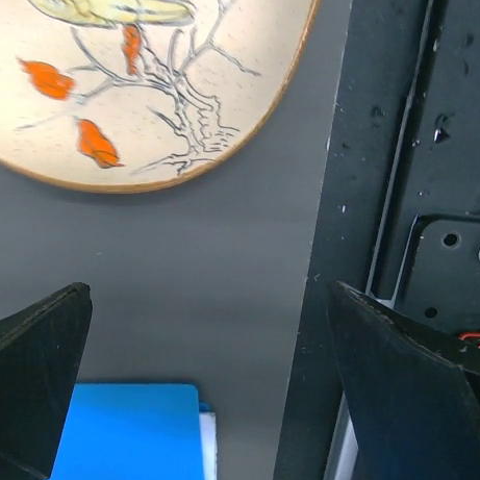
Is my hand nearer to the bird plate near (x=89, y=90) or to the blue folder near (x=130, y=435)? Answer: the bird plate
